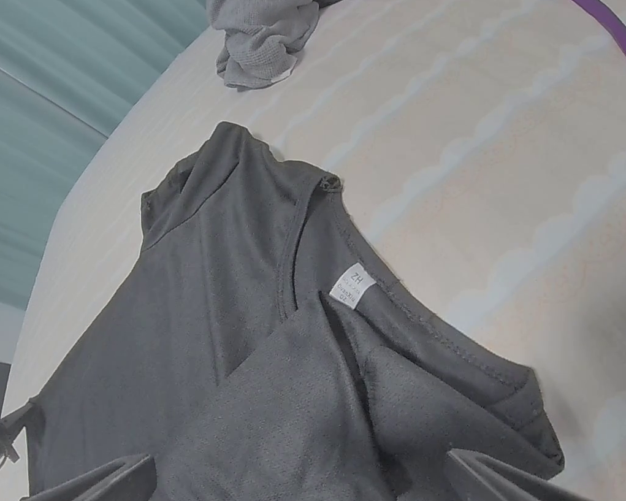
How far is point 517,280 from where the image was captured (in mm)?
130

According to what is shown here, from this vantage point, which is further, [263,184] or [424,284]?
[263,184]

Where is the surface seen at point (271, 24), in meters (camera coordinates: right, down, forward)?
(-0.046, -0.282, 0.355)

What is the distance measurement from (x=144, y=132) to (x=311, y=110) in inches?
22.99

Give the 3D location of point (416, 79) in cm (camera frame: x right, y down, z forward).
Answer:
(8.0, -13.4, 23.2)

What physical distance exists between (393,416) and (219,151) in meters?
0.280

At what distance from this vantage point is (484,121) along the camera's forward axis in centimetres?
18.0

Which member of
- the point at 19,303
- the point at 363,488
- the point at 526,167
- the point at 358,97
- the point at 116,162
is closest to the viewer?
the point at 363,488

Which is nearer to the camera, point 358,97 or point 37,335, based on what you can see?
point 358,97

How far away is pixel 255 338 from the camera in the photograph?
191 millimetres

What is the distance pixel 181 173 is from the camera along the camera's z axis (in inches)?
13.23

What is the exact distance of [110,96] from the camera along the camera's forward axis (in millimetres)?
1313

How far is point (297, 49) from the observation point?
37.9 centimetres

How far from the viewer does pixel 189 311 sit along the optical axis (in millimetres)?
241

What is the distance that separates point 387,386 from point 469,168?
0.127 metres

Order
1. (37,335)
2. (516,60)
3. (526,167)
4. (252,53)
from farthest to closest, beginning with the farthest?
(37,335)
(252,53)
(516,60)
(526,167)

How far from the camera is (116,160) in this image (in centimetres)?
74.7

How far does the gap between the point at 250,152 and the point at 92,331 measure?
29.9cm

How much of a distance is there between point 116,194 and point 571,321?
27.55 inches

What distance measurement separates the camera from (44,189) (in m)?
1.463

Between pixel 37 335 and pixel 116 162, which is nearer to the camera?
pixel 37 335

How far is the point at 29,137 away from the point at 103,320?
165.1 cm

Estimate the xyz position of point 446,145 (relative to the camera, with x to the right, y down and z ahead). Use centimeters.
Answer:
(8.2, -6.6, 18.8)
